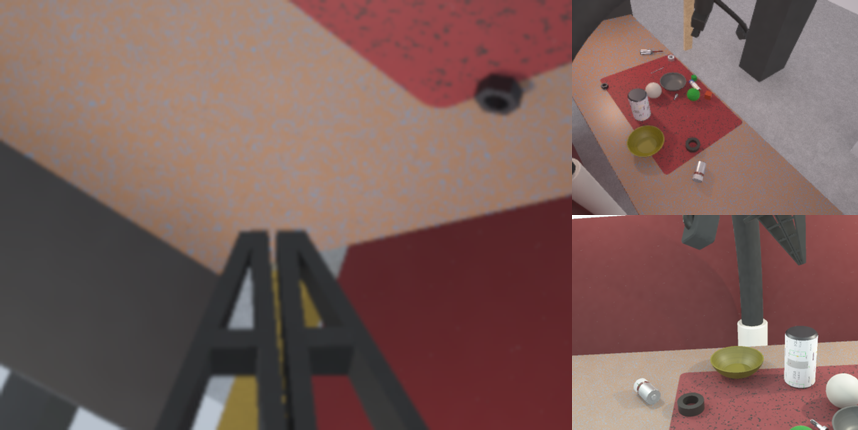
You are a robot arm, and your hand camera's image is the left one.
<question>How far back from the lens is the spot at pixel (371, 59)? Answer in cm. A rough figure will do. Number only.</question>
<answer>63</answer>
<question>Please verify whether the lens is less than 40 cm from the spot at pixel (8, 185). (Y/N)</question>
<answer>N.</answer>
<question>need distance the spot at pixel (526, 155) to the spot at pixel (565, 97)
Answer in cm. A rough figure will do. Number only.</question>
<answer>8</answer>
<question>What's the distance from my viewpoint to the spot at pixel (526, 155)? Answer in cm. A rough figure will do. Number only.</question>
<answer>68</answer>
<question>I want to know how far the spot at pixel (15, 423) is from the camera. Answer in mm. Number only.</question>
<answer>1799</answer>
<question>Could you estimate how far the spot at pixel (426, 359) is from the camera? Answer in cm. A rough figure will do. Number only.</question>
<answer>101</answer>
